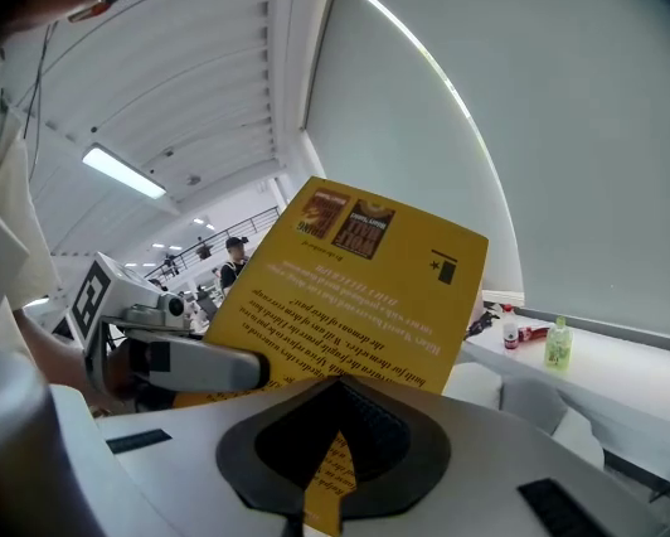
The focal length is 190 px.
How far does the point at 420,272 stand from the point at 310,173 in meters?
2.368

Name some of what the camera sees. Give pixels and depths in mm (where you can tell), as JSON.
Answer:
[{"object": "green bottle", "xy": [558, 343]}, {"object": "back cover", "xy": [354, 291], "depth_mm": 122}]

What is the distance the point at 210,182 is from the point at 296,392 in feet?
11.306

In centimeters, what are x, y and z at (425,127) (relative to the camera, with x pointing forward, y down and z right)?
(79.2, -72.4, 44.4)

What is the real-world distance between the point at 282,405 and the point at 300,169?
2.651 metres

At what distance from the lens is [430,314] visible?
0.358 feet

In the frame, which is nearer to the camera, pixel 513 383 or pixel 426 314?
pixel 426 314

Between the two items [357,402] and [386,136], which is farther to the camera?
[386,136]

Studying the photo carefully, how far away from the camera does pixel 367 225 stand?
13.8 cm

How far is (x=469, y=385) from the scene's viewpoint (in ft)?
1.581

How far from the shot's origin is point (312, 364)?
0.361 feet

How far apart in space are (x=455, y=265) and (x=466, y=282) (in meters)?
0.015

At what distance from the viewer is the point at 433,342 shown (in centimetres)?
10.3

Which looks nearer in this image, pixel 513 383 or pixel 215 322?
pixel 215 322

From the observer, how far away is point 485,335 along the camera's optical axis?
0.742 m

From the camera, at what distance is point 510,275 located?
740 mm

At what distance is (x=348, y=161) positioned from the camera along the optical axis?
159.4 centimetres

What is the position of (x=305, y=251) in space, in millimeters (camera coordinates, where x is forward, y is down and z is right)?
(138, -12, -22)
